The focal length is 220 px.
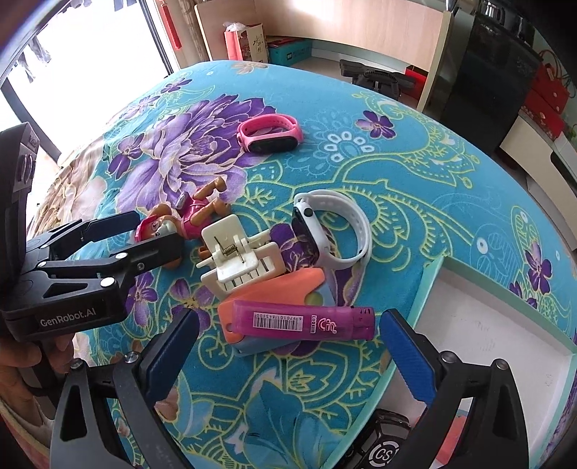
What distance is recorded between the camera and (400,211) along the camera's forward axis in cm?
15.7

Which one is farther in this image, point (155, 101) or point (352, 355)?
point (155, 101)

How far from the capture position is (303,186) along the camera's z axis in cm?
17.2

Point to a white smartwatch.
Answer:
(331,231)

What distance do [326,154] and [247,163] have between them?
73mm

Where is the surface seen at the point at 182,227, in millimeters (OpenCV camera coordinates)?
(-74, -14, 143)

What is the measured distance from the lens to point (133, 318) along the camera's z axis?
140 mm

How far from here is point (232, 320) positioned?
114 millimetres

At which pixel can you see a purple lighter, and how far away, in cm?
(302, 320), 11.1 cm

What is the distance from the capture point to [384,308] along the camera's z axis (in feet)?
0.443

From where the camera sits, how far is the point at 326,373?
12.2cm

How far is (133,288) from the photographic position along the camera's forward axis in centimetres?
14.9

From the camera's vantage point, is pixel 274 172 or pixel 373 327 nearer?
pixel 373 327

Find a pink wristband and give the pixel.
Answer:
(268, 133)

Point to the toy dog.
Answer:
(181,219)

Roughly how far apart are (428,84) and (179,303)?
2.952ft

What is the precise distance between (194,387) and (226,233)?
10.9 centimetres

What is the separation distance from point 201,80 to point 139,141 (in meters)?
0.169

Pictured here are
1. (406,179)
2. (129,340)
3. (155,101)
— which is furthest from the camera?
(155,101)

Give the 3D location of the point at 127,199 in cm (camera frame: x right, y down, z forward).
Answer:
(-17.4, -5.3, 19.1)

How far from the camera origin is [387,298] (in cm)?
13.8
